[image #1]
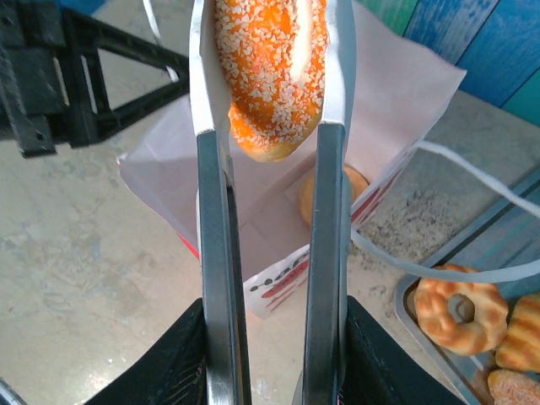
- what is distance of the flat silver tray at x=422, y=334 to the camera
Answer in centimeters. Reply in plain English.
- Estimated at 39.7 centimeters.
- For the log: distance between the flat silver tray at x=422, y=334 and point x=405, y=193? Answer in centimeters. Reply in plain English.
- About 18.8 centimeters, straight-line.
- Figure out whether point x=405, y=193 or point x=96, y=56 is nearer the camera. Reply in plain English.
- Point x=96, y=56 is closer to the camera.
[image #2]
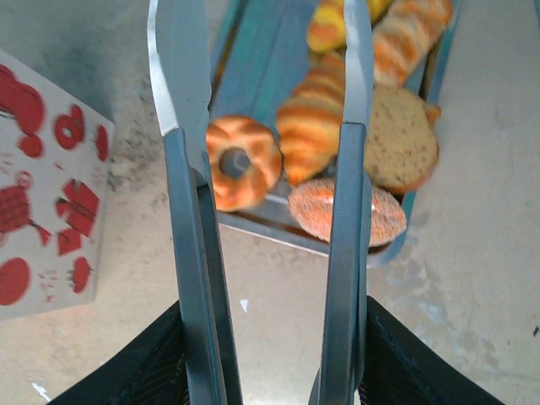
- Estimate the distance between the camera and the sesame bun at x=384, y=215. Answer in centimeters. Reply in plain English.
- Approximately 30.0 centimeters.
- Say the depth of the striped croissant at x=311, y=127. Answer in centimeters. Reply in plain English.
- Looks like 32.2 centimeters.
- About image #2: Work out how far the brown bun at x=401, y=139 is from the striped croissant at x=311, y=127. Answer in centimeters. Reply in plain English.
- About 9.2 centimeters, straight-line.
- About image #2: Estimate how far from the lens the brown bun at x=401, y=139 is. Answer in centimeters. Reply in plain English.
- Roughly 32.8 centimeters from the viewpoint.
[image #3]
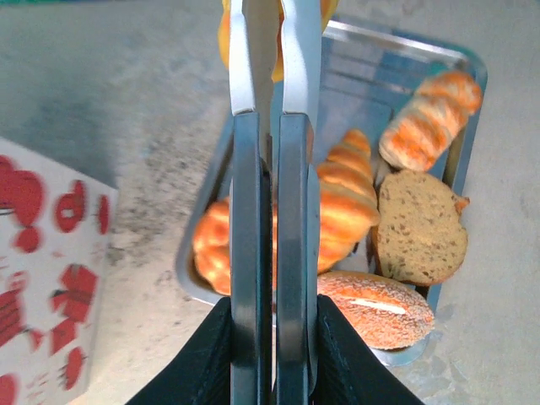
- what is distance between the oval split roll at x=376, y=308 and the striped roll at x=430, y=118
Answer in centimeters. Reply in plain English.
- approx 18.7 centimeters
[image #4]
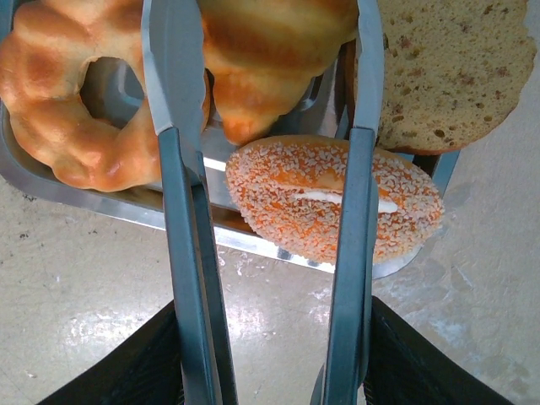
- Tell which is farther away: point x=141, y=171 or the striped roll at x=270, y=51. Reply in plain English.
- Point x=141, y=171, by depth.
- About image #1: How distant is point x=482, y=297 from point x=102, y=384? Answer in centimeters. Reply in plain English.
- About 46.9 centimeters, straight-line.
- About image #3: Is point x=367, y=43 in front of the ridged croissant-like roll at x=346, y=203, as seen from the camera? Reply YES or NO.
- NO
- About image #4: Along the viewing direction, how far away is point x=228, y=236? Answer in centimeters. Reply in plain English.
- 19.4 centimeters or so.
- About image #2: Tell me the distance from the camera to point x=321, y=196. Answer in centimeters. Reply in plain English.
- 30.5 centimeters from the camera.
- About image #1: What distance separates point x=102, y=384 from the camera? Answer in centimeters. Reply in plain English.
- Around 39.4 centimeters.
